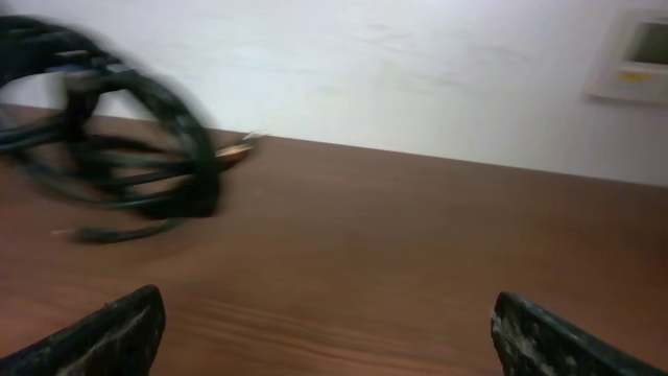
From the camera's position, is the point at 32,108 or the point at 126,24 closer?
the point at 126,24

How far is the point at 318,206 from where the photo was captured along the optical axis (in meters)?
0.448

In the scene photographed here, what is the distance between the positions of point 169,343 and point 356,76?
462mm

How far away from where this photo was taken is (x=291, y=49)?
558 mm

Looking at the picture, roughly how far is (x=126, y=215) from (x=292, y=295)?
229 mm

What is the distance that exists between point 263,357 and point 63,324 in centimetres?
16.5

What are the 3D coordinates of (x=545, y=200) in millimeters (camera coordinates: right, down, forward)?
(327, 21, 515)

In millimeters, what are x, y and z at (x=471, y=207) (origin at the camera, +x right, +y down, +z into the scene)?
(198, 30, 478)

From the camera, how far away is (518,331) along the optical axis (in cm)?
8.3

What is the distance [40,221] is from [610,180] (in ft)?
2.805

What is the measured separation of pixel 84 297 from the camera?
11.52 inches

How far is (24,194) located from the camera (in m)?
0.415

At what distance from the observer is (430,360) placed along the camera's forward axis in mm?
269

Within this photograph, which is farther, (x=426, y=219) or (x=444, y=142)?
(x=444, y=142)

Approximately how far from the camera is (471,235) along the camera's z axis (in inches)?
16.57

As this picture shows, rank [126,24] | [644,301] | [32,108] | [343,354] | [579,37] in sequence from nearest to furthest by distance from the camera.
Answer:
[343,354] < [644,301] < [579,37] < [126,24] < [32,108]

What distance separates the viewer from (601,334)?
1.000 ft
